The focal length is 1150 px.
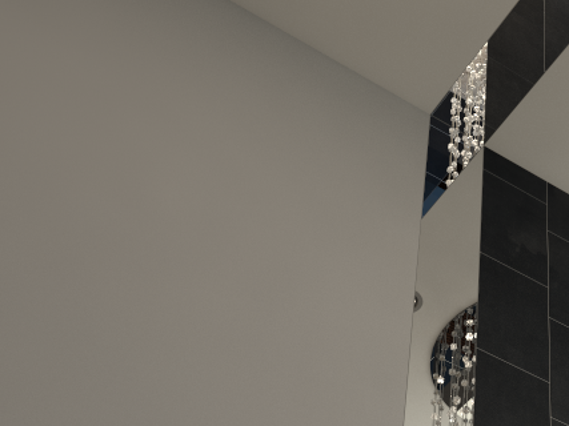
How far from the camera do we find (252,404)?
12.4 feet

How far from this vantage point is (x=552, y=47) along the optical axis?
508 centimetres

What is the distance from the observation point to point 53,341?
3582 millimetres

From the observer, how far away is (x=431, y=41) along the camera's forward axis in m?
5.16

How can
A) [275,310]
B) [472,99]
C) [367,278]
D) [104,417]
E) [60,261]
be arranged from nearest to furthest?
1. [104,417]
2. [60,261]
3. [275,310]
4. [367,278]
5. [472,99]

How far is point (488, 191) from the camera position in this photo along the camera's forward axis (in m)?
5.24

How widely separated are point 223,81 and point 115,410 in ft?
5.65

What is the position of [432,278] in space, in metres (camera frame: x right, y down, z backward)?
(0.59, 0.26, -4.64)

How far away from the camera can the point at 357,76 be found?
5.31m

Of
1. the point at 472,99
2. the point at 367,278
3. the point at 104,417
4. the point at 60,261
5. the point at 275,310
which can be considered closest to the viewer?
the point at 104,417

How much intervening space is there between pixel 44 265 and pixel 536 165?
8.60ft

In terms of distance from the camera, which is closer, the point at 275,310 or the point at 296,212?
the point at 275,310

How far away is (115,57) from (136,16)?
0.30 m

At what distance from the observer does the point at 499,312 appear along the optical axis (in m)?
4.71

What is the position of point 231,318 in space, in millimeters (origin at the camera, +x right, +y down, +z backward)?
(-182, 362, -3983)

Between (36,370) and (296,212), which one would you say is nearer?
(36,370)

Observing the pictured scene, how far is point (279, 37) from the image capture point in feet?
17.0

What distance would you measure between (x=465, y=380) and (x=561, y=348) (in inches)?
25.2

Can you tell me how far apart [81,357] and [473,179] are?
229 cm

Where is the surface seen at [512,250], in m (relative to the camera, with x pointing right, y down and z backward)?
(1.00, 0.16, -5.04)

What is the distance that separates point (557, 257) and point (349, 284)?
49.9 inches

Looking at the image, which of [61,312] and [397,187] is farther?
[397,187]

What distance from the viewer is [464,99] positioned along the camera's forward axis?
532 cm
